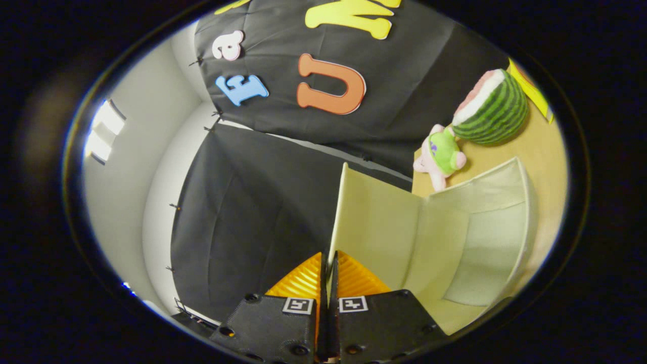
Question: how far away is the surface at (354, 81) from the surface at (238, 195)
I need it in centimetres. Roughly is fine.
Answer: 89cm

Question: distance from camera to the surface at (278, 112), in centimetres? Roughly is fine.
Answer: 79cm

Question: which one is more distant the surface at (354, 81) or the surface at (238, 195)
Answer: the surface at (238, 195)

